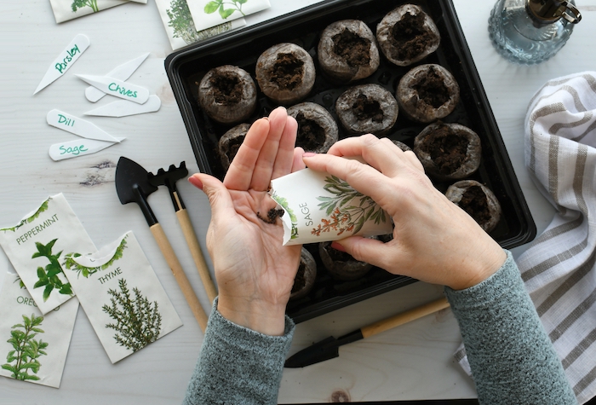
Estimate the white seed packet seen at 121,297's real width, not how big it looks in the image. Use mm. A rough figure will do. Return JSON.
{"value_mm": 74}
Determine the length of the sweater cuff seen at 249,333. Use mm. A rough figure will do. Return JSON.
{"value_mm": 61}
Need the white seed packet seen at 121,297's length. Use mm. A rough figure will do. Return JSON.
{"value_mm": 105}
Guess how far the black hand trowel seen at 139,195 is from the lens. Use mm. A rough figure will do. Return JSON.
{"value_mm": 529}
How far apart are the sweater cuff seen at 249,333 and the white seed packet seen at 121,297 in real space, point to point (mm)? A rough figure will do. Return JSON.
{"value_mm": 184}
As seen in the photo, which lies farther from the camera: the sweater cuff seen at 249,333 or the white seed packet seen at 121,297? Return JSON.
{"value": "white seed packet"}
